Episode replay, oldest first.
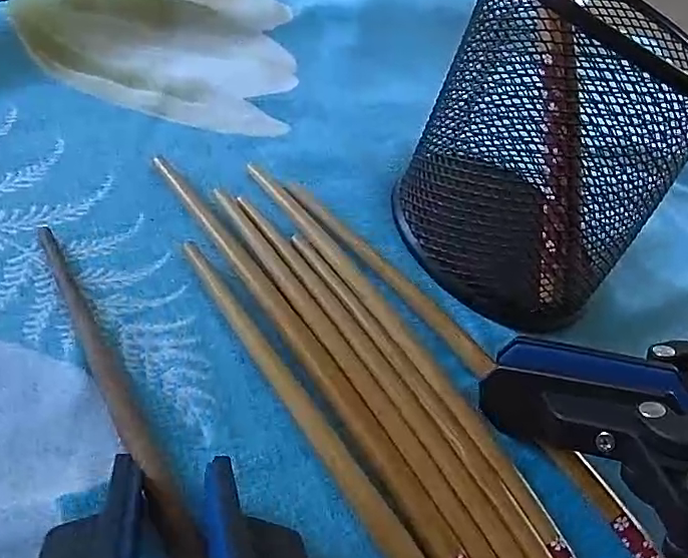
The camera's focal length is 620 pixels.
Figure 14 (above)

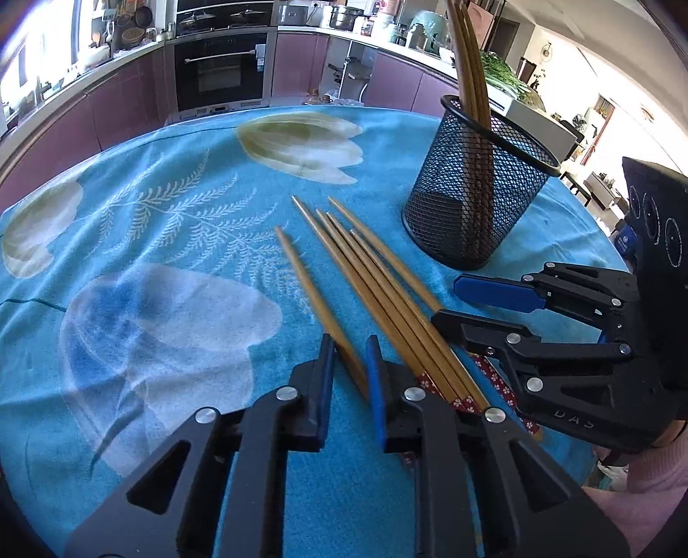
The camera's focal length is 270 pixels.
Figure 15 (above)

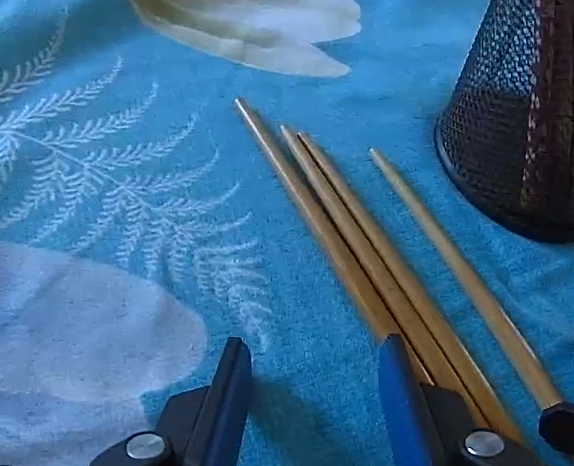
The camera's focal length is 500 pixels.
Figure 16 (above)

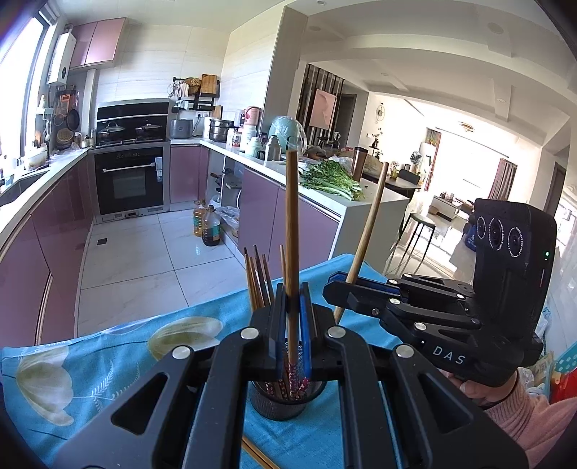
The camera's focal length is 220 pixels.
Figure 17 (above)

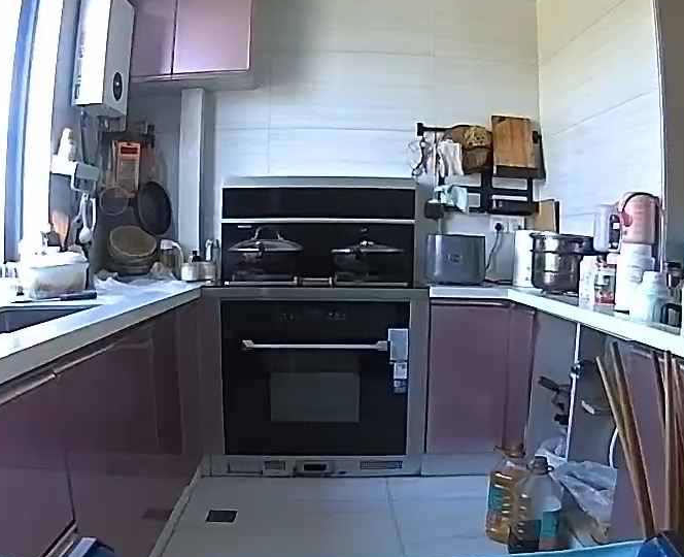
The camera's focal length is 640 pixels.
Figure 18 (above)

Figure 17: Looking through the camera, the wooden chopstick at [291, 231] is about 4.6 inches away.
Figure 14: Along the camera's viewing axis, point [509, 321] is 7.6 inches out.
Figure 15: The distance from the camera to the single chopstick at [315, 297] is 5.6 inches.
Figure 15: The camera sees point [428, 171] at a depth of 6.2 inches.
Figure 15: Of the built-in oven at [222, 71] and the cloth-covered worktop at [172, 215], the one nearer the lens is the cloth-covered worktop.
